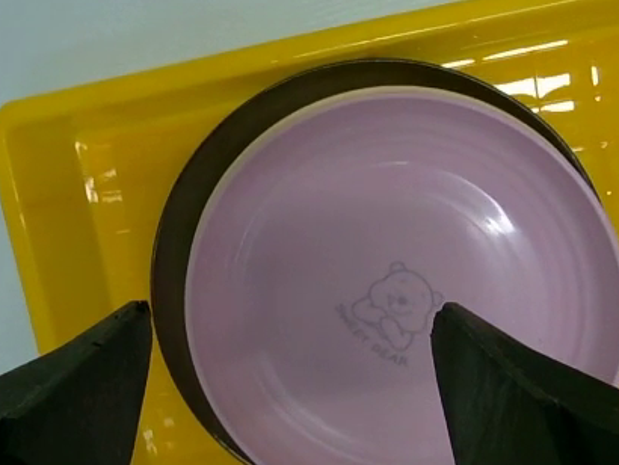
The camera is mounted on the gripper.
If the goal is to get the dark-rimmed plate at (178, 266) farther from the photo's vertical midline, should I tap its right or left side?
right
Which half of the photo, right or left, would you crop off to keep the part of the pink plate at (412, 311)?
left
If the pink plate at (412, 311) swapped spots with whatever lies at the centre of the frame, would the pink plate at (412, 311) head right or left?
left
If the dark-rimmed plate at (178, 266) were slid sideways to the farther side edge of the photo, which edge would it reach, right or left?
right
